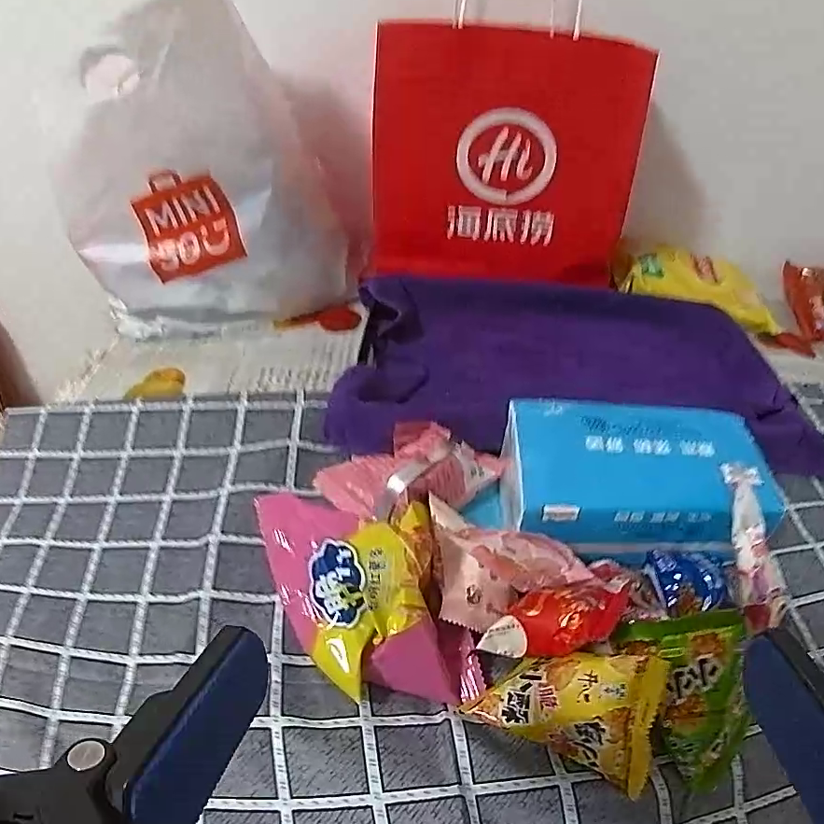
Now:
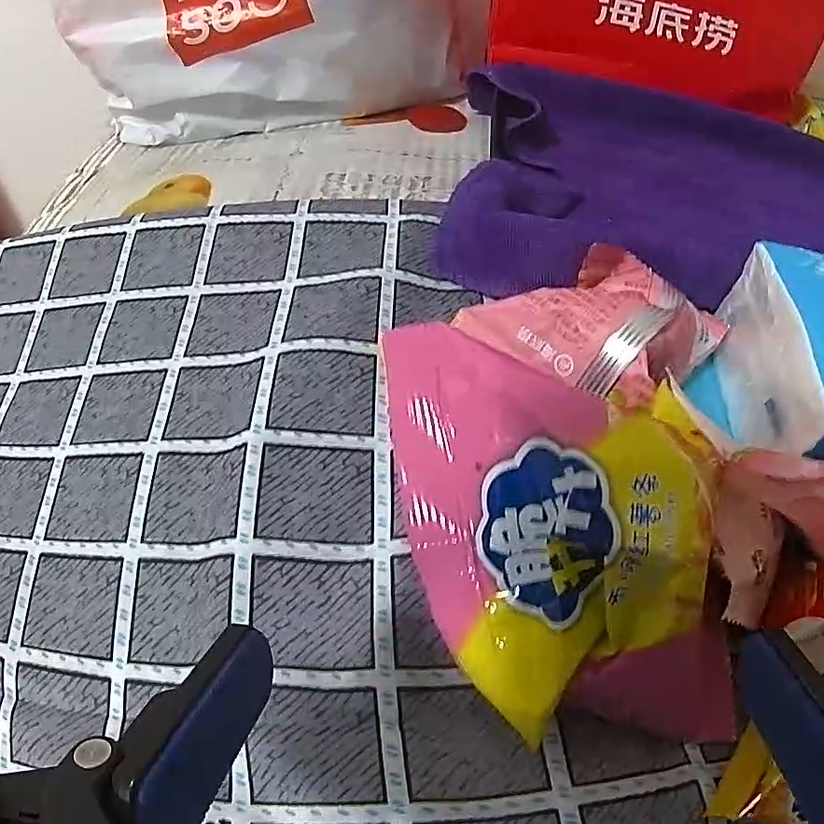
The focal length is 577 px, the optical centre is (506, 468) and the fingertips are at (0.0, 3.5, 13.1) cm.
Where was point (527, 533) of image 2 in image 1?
[331, 585]
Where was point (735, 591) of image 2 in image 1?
[449, 604]
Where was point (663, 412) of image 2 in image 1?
[407, 518]
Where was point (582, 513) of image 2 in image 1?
[347, 568]
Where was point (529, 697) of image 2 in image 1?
[344, 669]
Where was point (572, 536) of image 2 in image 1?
[345, 580]
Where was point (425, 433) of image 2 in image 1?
[281, 545]
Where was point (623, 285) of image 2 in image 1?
[416, 446]
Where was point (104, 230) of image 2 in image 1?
[117, 407]
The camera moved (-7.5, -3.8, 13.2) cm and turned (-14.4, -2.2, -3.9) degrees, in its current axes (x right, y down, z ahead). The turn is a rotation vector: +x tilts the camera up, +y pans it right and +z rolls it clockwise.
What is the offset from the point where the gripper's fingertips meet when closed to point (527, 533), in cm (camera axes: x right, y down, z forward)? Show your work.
Match in image 1: (331, 585)
Lens distortion: too large to triangulate
Depth by eye ≈ 11.3 cm
Right of the camera = (x - centre x) × depth / focal length = (527 - 506) × 11.3 / 577 = 0.4 cm
Down from the camera = (y - centre y) × depth / focal length = (533 - 468) × 11.3 / 577 = 1.3 cm
From the fingertips = (right, down, depth) - fingertips = (0.4, 1.3, 11.3) - (0.0, 3.5, 13.1) = (0.4, -2.2, -1.8) cm
Is that point where the fingertips would close? no
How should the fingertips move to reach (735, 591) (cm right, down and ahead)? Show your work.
Match in image 1: (449, 604)
Lens distortion: noticeable, but triangulation still works here
Without the rotation = (449, 604) rotated by (14.4, 2.2, 3.9) degrees = (469, 453)
Disparity in x = 469 - 735 = -266 px
Pixels from centre = 469 - 506 = -37 px
Depth = (focal length × move right - pixels from centre × move ahead) / disparity = (577 × (-7.5) - (-37) × 13.2) / (-266) = (-4327.5 - (-488.4)) / (-266) = -3839.1 / (-266) = 14.4 cm
Right of the camera ≈ 6.2 cm
Down from the camera ≈ 3.3 cm
From the fingertips = (right, down, depth) - fingertips = (6.2, 3.3, 14.4) - (0.0, 3.5, 13.1) = (6.2, -0.2, 1.3) cm
Is that point where the fingertips would close? no
